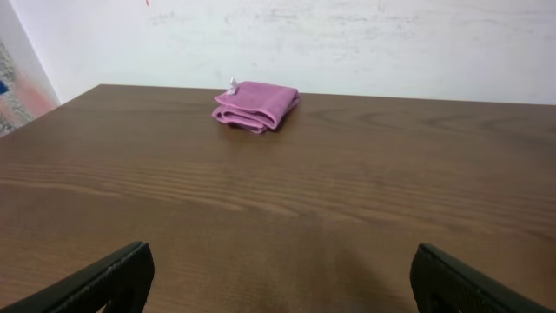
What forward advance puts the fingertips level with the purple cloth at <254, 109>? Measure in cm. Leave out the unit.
36.9
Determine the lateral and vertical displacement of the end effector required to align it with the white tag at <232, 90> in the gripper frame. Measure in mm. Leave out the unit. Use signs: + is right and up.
-86, -43
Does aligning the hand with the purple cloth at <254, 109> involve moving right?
No.
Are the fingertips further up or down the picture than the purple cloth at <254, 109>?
Down.
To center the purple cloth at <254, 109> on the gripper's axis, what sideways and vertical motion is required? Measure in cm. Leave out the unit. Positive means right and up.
-4.2, -5.8
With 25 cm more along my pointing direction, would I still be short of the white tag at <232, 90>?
Yes.
